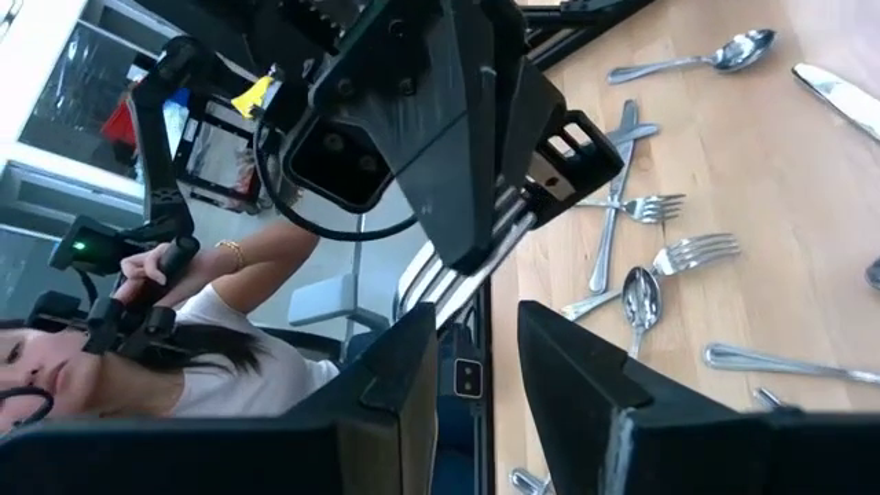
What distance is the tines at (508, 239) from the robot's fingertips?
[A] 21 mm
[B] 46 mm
A
